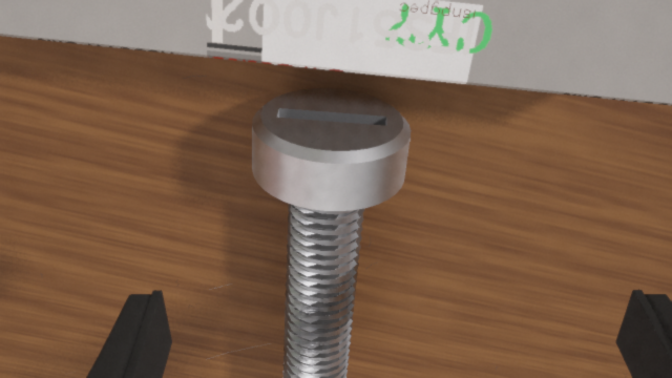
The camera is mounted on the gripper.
axial distance tip to the bolt ... 3 centimeters
remaining end effector advance to the spot at pixel (260,349) ... 7 centimeters
the spot at pixel (16,123) lateral displacement from the fingertips ... left by 10 centimeters
